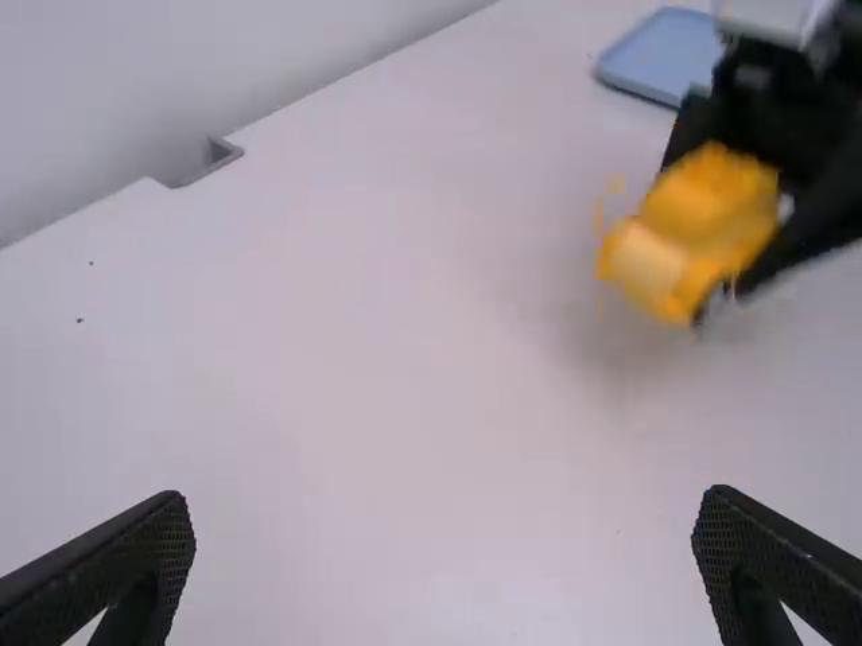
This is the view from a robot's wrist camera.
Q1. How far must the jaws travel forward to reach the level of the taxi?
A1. 0.151 m.

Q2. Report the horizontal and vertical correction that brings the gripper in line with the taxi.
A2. Right: 0.108 m / up: 0.009 m.

